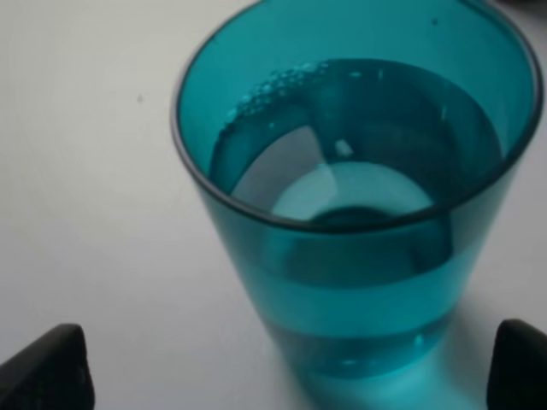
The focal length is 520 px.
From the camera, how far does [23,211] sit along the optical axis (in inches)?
8.80

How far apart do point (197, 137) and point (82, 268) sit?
11.0cm

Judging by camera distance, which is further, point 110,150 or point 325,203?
point 110,150

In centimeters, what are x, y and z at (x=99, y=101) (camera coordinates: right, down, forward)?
(-8.6, -5.2, 25.7)

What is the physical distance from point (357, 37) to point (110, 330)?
0.129m

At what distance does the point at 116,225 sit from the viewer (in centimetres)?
21.1

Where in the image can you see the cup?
(359, 196)

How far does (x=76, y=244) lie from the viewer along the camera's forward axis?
0.209 metres

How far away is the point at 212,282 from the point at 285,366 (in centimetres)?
4.1

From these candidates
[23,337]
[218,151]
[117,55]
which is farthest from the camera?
[117,55]

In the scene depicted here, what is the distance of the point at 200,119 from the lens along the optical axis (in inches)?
4.61

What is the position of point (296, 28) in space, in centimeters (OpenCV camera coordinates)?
(0.5, -4.3, 12.7)

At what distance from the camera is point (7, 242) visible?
0.216 metres

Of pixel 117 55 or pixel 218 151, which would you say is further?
pixel 117 55

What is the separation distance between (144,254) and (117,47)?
0.135 meters

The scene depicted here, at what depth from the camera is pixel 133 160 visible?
0.758ft

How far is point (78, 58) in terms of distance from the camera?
0.917 ft

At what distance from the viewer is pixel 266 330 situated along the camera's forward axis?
0.560 feet
